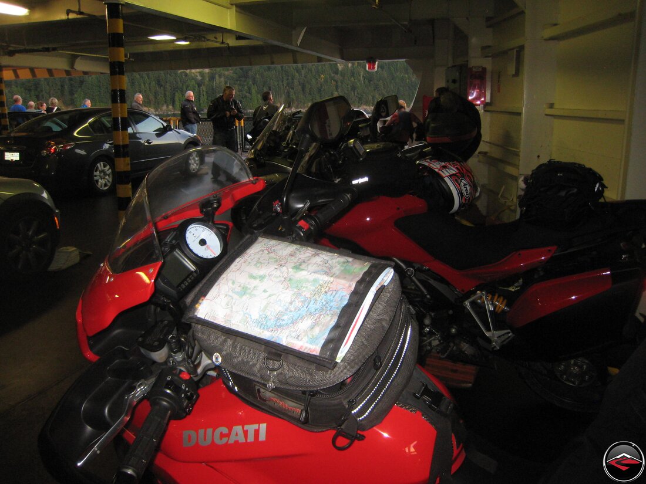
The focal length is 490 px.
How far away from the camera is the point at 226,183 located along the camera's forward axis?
176 centimetres

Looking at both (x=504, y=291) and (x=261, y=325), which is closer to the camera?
(x=261, y=325)

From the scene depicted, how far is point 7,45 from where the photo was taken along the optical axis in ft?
44.1

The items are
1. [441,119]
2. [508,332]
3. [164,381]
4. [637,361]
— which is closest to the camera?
[637,361]

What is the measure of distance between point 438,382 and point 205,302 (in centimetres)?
74

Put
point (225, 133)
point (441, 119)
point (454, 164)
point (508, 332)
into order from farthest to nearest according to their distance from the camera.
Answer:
point (225, 133), point (441, 119), point (454, 164), point (508, 332)

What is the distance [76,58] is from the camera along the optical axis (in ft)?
60.3

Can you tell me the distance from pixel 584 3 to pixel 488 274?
116 inches

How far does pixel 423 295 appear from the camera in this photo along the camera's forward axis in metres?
2.54

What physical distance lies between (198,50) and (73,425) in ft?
60.2

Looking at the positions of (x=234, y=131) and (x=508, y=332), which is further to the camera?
(x=234, y=131)

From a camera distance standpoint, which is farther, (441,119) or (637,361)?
(441,119)

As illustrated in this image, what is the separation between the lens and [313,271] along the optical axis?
3.86ft

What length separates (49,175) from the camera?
7.86 m

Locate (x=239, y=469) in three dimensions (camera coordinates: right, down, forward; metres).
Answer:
(-0.24, 0.66, 1.41)

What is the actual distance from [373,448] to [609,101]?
11.9 feet

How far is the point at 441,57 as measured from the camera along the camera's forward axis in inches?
441

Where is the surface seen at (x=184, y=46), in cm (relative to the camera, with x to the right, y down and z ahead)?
(-442, -624, 1544)

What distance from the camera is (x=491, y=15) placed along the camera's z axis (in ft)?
23.1

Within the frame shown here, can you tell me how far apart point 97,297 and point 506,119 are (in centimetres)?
589

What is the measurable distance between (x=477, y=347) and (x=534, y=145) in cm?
301

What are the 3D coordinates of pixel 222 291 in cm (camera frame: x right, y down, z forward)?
(-25, 12, 119)

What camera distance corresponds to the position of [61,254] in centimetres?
525
